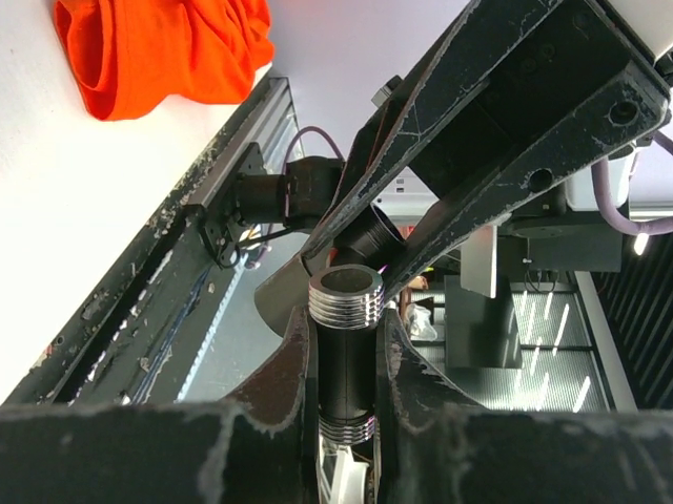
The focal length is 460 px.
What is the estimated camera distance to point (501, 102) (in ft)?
0.574

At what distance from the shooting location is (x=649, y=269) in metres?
3.658

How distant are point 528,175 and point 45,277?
31.0 centimetres

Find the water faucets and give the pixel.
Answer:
(347, 357)

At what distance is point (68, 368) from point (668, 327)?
13.687 feet

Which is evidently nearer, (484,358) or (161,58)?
(161,58)

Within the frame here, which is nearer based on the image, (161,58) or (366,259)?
(366,259)

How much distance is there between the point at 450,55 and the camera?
15.0 centimetres

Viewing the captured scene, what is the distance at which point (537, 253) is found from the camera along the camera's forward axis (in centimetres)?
100.7

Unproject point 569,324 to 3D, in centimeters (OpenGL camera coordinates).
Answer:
(237.0, -74.4, -449.3)

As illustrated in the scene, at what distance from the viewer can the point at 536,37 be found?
0.151m

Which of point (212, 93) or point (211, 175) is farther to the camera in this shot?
point (211, 175)

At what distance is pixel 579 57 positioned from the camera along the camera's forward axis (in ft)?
0.487

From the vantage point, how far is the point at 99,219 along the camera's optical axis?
14.25 inches

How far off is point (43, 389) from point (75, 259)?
0.298ft

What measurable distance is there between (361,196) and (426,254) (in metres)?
0.032

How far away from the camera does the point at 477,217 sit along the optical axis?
0.163 meters

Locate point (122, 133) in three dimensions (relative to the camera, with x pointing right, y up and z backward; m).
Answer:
(-0.179, 0.099, -0.387)
